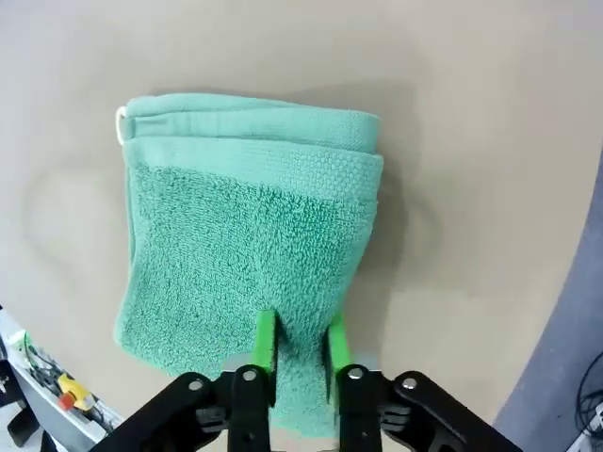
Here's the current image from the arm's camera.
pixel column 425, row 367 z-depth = 0.18 m
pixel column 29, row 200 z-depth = 0.31 m
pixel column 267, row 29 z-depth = 0.17 m
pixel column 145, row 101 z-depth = 0.19 m
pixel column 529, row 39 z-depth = 0.12 m
